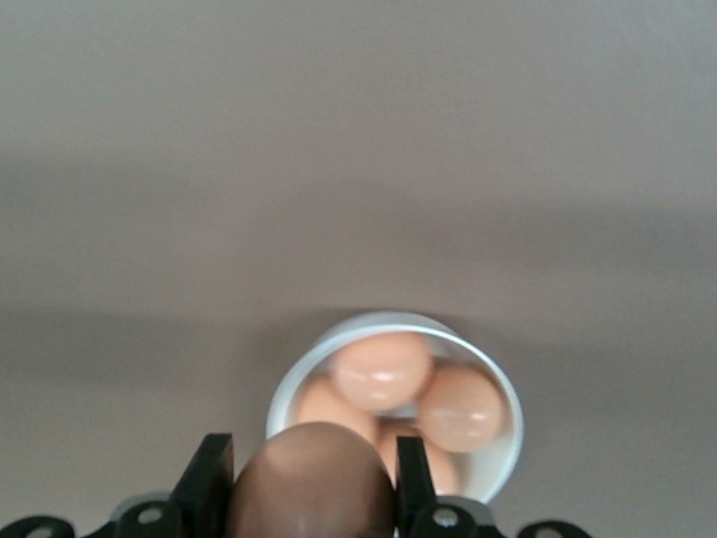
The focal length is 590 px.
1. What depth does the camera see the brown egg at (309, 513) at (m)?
about 0.141 m
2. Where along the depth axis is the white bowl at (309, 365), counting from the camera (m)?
about 0.287 m
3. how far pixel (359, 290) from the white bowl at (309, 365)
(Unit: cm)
about 4.7 cm
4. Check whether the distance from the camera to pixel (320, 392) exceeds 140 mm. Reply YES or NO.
YES
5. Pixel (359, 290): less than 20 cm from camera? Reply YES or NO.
NO
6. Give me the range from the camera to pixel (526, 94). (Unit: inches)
about 10.8 in
